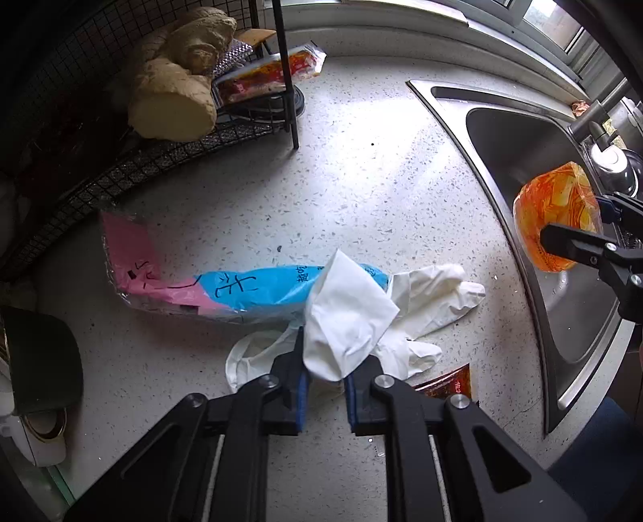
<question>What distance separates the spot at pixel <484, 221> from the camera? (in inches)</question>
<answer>6.5 in or so.</answer>
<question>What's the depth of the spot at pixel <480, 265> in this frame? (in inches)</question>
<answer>6.2 in, roughly.</answer>
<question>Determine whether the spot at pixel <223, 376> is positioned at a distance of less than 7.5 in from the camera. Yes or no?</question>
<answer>yes</answer>
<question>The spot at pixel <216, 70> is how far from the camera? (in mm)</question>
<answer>Close to 111 mm.</answer>
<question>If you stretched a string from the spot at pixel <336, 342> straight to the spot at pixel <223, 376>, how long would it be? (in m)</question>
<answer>That's roughly 0.086 m.</answer>
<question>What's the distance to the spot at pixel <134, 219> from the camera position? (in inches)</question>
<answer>About 5.7 in from the camera.</answer>
